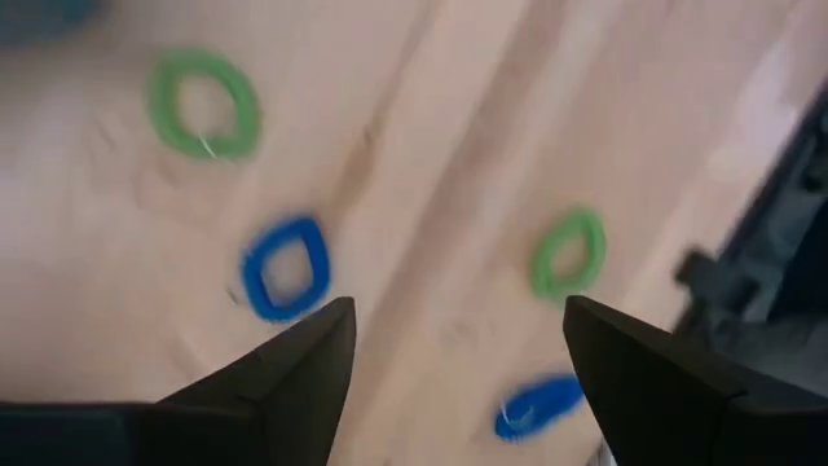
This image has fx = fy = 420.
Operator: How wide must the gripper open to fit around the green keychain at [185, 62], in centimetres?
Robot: 5.2 cm
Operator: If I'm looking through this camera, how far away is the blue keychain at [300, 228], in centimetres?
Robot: 22.7 cm
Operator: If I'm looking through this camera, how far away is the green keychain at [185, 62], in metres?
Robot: 0.202 m
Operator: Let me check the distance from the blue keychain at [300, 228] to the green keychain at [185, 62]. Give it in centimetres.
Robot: 9.8 cm
